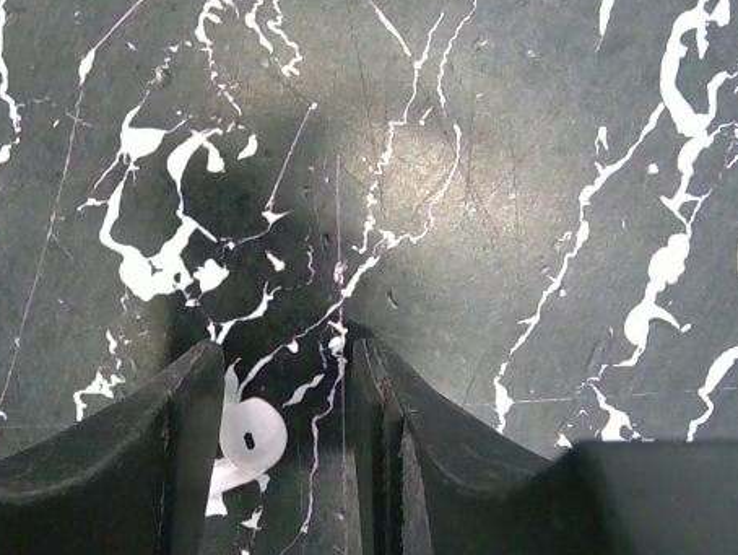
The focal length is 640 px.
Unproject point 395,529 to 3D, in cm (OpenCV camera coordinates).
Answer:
(0.4, 3.4, 8.7)

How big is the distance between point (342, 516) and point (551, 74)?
0.388 feet

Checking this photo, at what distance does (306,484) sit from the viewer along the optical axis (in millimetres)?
160

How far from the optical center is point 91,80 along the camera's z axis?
0.136 metres

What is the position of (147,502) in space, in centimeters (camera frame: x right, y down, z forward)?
(-2.7, 2.8, 7.6)

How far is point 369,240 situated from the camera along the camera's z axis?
0.150 meters

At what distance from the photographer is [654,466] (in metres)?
0.035

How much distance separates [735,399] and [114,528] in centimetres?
15.9

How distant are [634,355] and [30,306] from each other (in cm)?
14.7

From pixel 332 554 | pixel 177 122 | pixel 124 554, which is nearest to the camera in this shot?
pixel 124 554

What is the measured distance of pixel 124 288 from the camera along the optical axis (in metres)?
0.145

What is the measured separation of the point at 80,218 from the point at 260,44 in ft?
0.185

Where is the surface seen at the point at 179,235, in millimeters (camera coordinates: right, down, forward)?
(-44, -10, 145)

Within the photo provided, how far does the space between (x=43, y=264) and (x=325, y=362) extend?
70 mm

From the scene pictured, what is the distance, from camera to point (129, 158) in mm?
140

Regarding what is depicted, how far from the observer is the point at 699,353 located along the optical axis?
0.165 meters

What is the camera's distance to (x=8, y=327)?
0.471 ft

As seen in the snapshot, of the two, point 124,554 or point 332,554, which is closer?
point 124,554

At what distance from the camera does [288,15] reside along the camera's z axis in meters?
0.139

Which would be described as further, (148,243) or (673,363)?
(673,363)

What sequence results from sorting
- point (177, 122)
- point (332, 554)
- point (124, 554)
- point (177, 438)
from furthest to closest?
point (332, 554)
point (177, 122)
point (177, 438)
point (124, 554)

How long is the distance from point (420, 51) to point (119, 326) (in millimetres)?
93

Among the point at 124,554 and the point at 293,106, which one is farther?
the point at 293,106
